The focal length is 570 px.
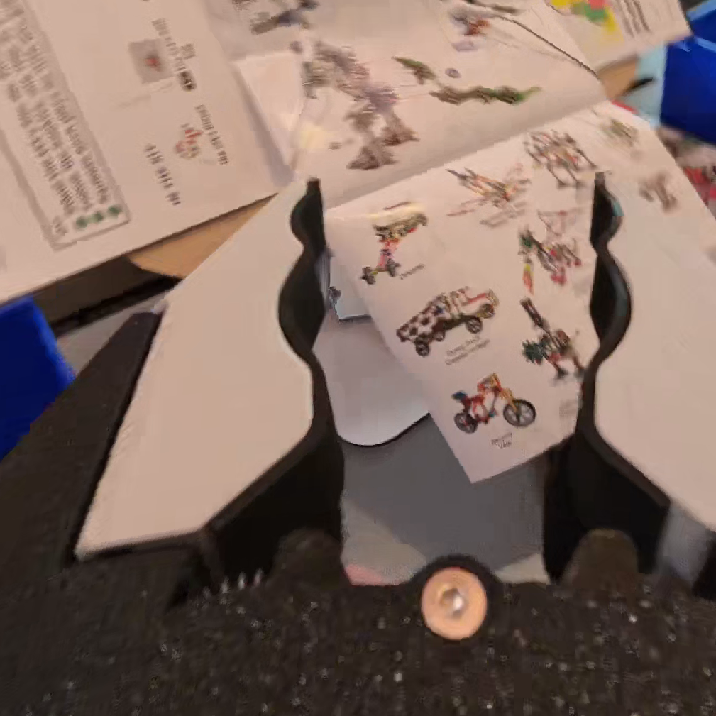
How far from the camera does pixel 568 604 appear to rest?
2.14 inches

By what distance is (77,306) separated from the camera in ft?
1.66

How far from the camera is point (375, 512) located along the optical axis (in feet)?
1.20

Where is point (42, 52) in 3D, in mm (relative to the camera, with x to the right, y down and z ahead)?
(-132, -134, 251)

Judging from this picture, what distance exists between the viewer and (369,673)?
5.4 cm

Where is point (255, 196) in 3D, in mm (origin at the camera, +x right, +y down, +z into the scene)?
(-46, -80, 276)

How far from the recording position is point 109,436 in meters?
0.08

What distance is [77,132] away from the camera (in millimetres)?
257

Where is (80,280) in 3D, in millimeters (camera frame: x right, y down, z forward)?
(-222, -74, 525)

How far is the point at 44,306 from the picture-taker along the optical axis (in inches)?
20.18

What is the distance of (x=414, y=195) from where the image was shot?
0.27 m

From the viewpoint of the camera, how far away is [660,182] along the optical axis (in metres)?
0.27
